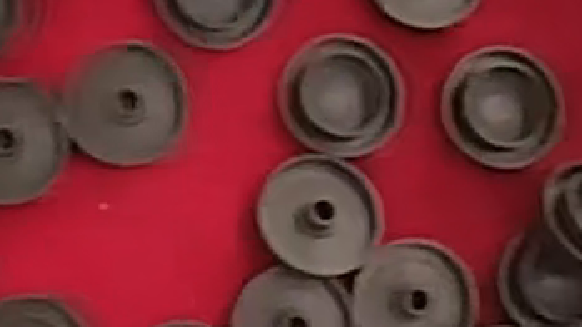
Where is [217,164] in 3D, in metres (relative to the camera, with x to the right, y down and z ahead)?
(-0.020, 0.000, 0.339)

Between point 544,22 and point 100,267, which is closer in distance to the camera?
point 100,267

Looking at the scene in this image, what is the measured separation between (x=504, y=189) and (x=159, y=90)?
100 mm

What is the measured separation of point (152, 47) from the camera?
0.340 m

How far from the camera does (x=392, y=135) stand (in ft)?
1.152

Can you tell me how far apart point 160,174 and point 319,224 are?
45 mm

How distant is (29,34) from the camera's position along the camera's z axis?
1.088 ft

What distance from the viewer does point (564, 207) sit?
34.8cm

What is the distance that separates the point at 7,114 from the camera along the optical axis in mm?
327

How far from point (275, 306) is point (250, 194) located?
0.100 feet

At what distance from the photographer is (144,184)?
336 mm

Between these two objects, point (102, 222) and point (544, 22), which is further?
point (544, 22)

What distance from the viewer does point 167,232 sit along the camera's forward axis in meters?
0.333

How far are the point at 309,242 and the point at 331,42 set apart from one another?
0.056 meters

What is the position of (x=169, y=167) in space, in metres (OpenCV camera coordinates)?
(-0.033, 0.001, 0.338)

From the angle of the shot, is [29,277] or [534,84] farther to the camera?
[534,84]

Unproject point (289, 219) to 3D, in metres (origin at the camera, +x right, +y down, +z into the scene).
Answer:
(-0.001, 0.015, 0.338)

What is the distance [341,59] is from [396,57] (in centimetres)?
1.6

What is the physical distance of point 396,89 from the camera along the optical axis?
0.353 metres

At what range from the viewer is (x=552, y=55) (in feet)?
1.197
